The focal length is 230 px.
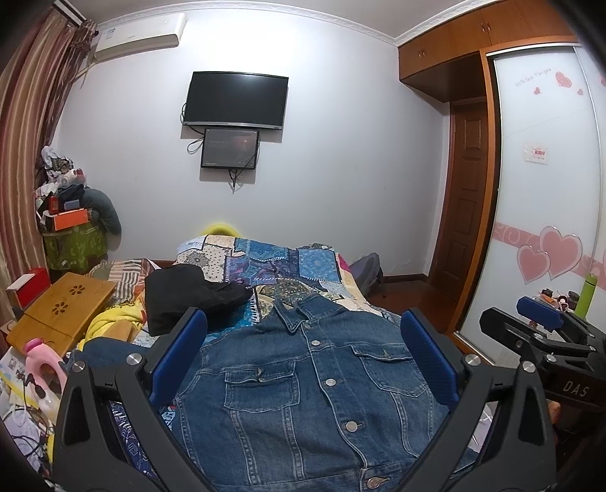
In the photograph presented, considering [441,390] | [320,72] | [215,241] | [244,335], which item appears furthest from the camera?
[320,72]

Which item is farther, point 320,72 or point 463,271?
point 463,271

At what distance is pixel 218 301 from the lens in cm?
54.4

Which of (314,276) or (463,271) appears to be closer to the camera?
(314,276)

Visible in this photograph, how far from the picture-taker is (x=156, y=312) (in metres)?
0.487

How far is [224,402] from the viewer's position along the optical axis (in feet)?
0.896

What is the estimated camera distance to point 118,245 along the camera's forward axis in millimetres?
1413

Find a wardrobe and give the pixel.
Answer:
[545,189]

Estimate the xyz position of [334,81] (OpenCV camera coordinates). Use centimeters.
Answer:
(24.9, -131.4, 152.0)

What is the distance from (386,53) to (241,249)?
2183mm

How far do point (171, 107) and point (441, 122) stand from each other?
2516 mm

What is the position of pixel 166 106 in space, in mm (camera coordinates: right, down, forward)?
(-985, -997, 1248)

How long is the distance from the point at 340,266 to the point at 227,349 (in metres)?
0.762

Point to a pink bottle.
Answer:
(42, 360)

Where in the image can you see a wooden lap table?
(64, 310)

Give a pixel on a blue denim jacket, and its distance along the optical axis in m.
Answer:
(322, 382), 0.316 m

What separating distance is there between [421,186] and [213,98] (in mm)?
1980

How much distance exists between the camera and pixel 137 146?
49.86 inches

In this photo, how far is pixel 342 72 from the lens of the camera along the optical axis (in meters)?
1.511

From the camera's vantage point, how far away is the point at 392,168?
1884 mm

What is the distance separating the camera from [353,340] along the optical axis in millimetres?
417

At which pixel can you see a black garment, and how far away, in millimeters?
(189,295), 542 millimeters

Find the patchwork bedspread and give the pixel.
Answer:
(265, 261)
